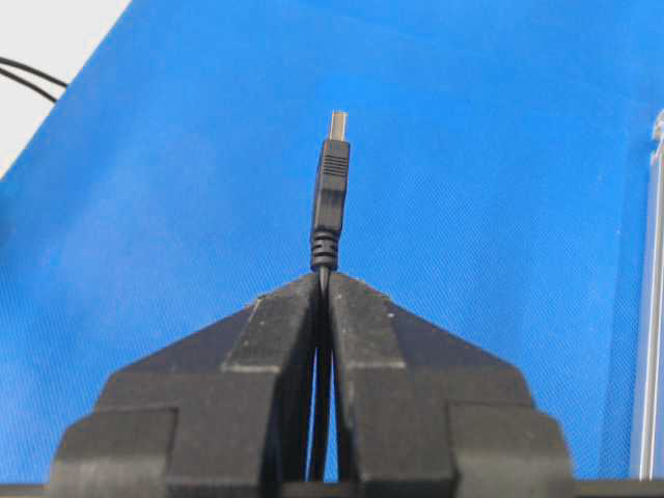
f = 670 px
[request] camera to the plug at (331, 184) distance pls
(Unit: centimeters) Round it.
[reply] about 16 centimeters
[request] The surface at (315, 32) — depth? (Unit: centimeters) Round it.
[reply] about 33 centimeters
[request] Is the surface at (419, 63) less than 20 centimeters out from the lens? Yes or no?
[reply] no
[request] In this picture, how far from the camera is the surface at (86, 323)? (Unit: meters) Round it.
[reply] about 0.25 meters
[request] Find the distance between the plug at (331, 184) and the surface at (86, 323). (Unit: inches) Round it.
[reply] about 5 inches
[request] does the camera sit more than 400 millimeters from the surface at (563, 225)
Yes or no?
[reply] no
